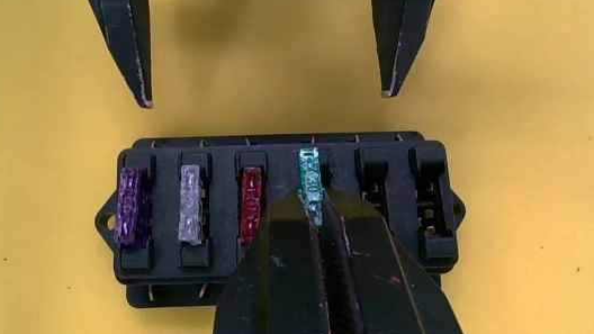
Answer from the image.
[request] To pass between the red fuse located at x=252, y=179 and the purple fuse located at x=134, y=192 without going around either, which side of the red fuse located at x=252, y=179 should the fingers skim past, left or right?
A) right
B) left
[reply] B
[request] If air were blown at the purple fuse located at x=134, y=192 from the photo's middle outward, which way would the purple fuse located at x=134, y=192 be pushed, right or left?
A) left
B) right
[reply] A
[request] If things can only be pushed leftward in the camera's view, which of the pale grey fuse located at x=191, y=207 or the green fuse located at x=312, y=189 should be pushed to widen the gap between them?
A) the pale grey fuse
B) the green fuse
[reply] A
